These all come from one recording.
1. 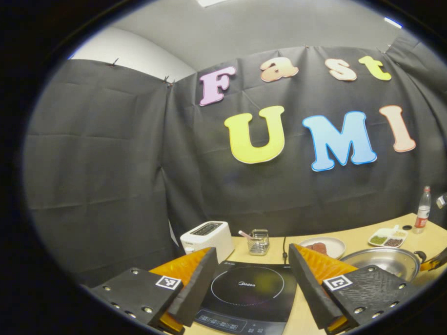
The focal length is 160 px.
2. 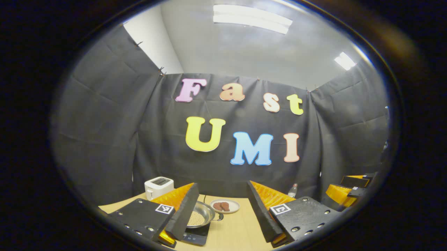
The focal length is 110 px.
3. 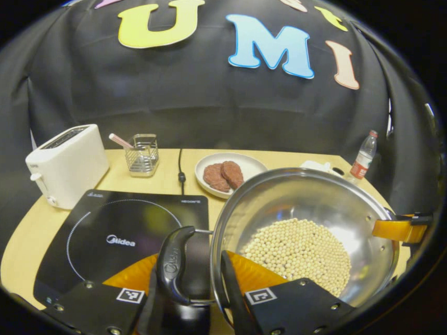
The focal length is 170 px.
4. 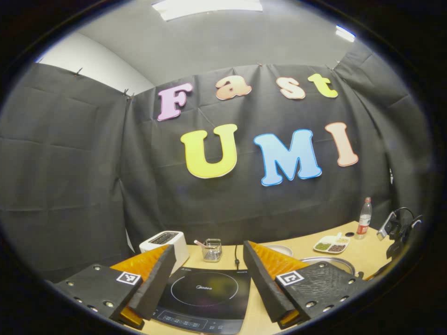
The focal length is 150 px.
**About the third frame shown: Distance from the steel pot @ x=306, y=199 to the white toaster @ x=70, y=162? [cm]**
approximately 49.1 centimeters

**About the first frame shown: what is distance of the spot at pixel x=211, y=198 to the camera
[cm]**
approximately 94.2 centimeters

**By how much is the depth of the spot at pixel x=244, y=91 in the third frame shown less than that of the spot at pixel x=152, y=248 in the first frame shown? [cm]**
22.8 centimeters

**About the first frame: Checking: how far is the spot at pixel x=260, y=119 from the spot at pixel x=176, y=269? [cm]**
approximately 86.8 centimeters

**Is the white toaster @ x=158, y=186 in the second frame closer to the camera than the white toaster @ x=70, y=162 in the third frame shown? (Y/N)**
N

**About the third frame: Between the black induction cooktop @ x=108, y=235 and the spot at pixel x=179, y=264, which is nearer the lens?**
the spot at pixel x=179, y=264

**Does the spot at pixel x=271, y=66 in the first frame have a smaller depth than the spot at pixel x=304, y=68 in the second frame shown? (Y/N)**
Y

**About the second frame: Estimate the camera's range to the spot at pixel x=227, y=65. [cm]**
approximately 238.9 centimeters

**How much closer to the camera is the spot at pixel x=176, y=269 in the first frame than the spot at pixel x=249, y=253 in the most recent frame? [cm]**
2.6 centimeters

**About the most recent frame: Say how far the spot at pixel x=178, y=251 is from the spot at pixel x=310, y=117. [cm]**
approximately 117.3 centimeters

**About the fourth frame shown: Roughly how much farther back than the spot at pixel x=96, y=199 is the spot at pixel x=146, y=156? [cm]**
approximately 26.6 centimeters

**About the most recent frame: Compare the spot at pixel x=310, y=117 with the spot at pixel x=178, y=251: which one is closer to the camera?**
the spot at pixel x=178, y=251

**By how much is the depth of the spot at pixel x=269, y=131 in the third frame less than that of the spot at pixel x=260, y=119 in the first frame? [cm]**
13.8 centimeters

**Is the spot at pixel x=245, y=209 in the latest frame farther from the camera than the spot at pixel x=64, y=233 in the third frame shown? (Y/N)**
Y

